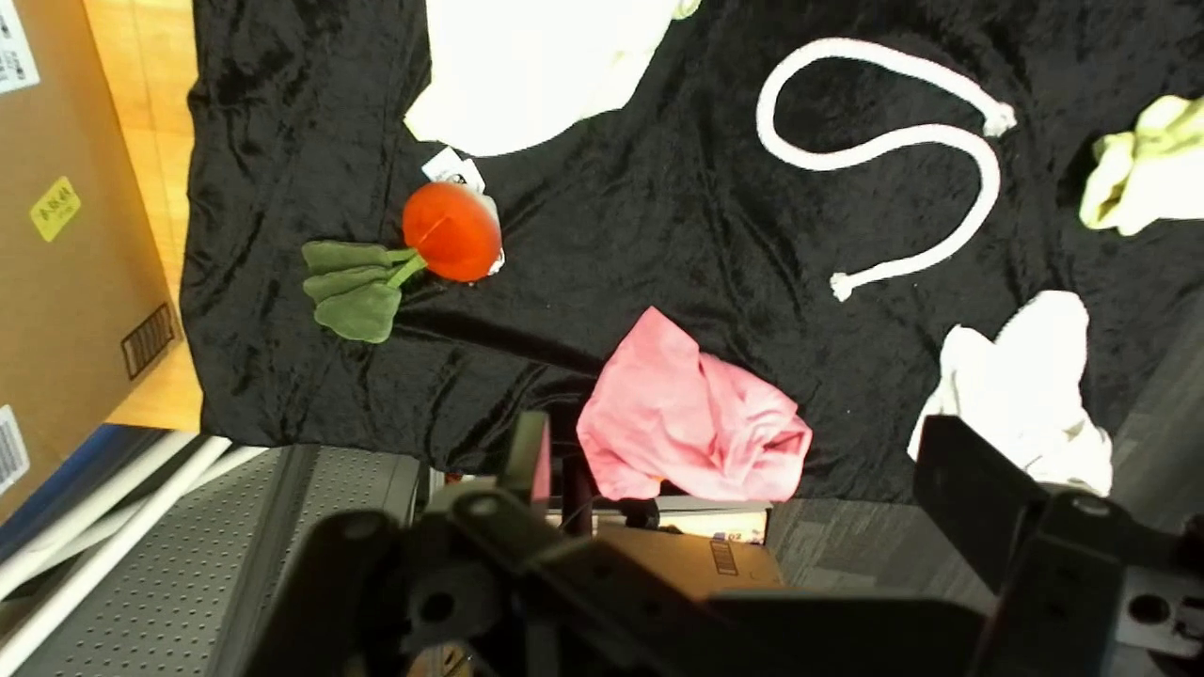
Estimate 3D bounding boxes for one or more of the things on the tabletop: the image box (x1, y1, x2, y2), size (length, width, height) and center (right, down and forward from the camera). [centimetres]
1. red radish plush toy: [302, 181, 503, 343]; [18.3, 9.7, 6.4]; [-16.7, -6.6, 59.2] cm
2. pink cloth: [577, 307, 813, 501]; [22.3, 15.8, 6.7]; [9.4, 9.5, 69.3] cm

